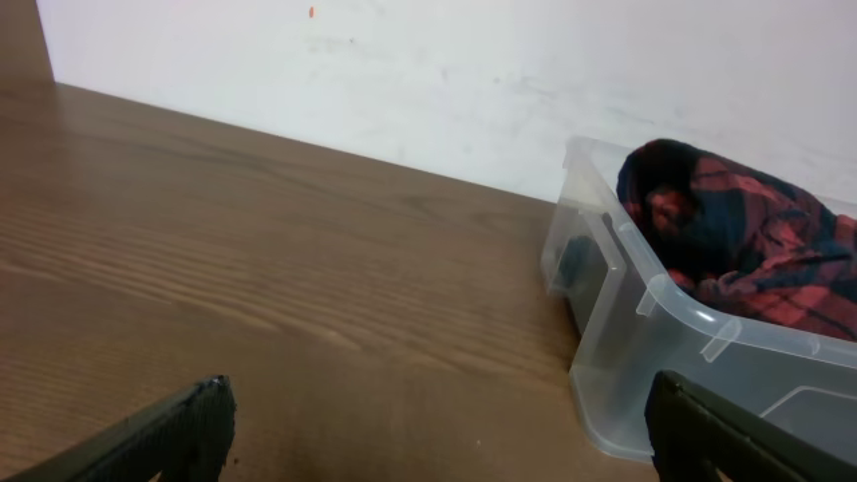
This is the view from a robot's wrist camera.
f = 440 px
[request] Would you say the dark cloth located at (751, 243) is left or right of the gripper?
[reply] Right, no doubt.
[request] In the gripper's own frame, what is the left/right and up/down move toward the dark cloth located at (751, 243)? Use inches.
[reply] It's 6.9 in right and 1.3 in down.
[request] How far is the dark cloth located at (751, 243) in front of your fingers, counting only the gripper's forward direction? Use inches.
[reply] 5.6 in along the approach axis.
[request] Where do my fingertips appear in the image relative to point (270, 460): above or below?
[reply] In the image, the fingertips are above point (270, 460).
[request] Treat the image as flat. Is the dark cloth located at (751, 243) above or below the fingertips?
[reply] In the image, the dark cloth located at (751, 243) is above the fingertips.
